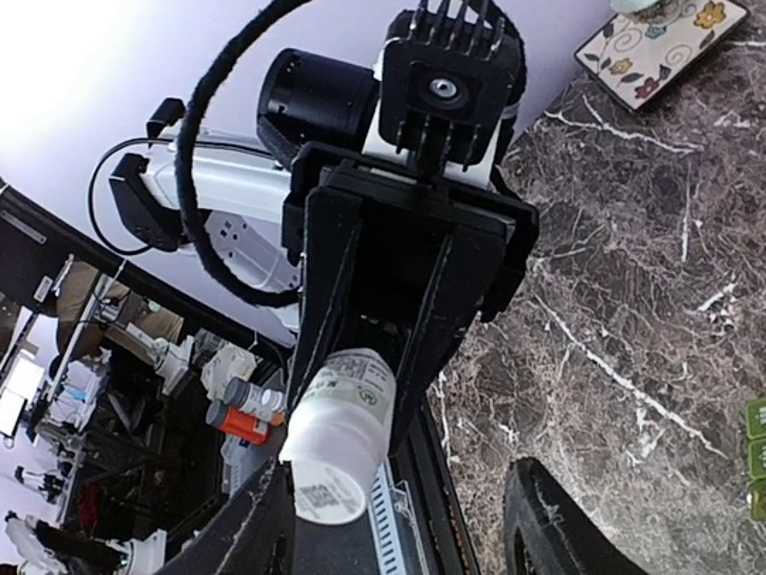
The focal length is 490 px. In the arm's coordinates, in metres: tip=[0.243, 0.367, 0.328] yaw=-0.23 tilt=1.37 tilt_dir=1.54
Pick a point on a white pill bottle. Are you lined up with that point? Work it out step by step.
White pill bottle: at (340, 425)
Spot straight below the gripper: (716, 547)
Offset right in the picture ~ -0.020 m
Offset up in the picture ~ 0.020 m
Picture right, in the arm's axes = (cos(yaw), sin(yaw)) = (cos(-0.23), sin(-0.23)) = (0.974, -0.228)
Picture up, in the arm's axes = (-sin(yaw), cos(yaw)) = (0.228, 0.974)
Move = offset right * picture right + offset up * picture up = -0.020 * (0.974, -0.228) + 0.020 * (0.228, 0.974) = (-0.015, 0.024) m
Goal = tip + move = (0.243, 0.367) + (-0.015, 0.024) = (0.228, 0.391) m
Length of the move = sqrt((-0.015)**2 + 0.024**2) = 0.028 m
Lined up (within 0.02 m)? 0.028 >= 0.02, so no
